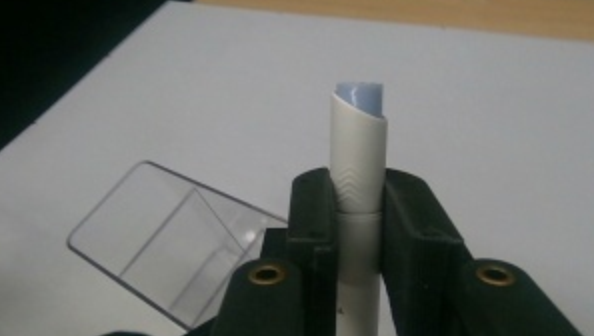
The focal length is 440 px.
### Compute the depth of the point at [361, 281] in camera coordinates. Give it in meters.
Around 0.101 m.

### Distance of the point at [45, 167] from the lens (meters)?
0.464 m.

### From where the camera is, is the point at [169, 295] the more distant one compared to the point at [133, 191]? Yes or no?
no

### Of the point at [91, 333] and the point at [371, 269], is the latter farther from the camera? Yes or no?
no

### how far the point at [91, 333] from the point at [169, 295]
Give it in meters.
Estimated: 0.062 m.

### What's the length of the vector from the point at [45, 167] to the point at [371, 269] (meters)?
About 0.462 m, straight-line.

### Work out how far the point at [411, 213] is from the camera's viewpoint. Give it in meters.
The camera is 0.081 m from the point at [411, 213].

